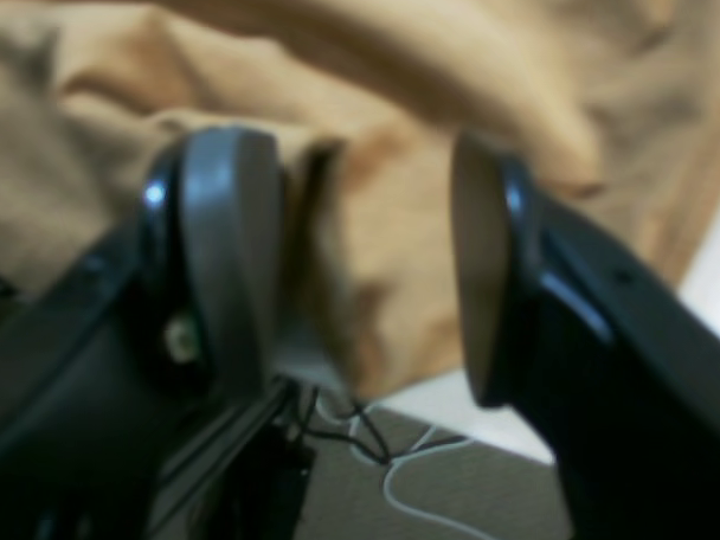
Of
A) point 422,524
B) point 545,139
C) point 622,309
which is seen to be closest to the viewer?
point 622,309

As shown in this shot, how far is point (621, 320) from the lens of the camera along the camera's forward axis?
0.233ft

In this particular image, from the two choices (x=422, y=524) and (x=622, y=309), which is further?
(x=422, y=524)

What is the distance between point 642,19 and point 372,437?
769mm

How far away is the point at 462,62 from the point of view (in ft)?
0.433

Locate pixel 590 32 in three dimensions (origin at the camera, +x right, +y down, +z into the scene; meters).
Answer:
(0.050, -0.052, 0.138)

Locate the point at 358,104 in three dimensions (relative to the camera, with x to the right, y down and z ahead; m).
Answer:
(0.000, -0.035, 0.135)

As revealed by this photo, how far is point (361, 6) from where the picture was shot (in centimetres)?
13.2

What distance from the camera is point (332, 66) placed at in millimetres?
136

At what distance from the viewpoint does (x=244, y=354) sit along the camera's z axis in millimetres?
93

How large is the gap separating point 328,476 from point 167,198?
82.4cm

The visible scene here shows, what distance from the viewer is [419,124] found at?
137 millimetres

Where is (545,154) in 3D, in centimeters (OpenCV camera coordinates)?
(3.9, -2.4, 13.4)

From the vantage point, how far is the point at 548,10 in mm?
138

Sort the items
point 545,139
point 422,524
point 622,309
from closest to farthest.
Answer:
point 622,309
point 545,139
point 422,524

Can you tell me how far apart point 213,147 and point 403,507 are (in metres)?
0.842

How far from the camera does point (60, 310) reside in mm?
76

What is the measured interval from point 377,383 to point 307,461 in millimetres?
760

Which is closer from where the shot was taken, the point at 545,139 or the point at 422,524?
the point at 545,139

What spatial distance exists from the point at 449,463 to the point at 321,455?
0.543 feet

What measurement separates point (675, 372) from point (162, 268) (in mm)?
61

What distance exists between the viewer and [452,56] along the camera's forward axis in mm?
132
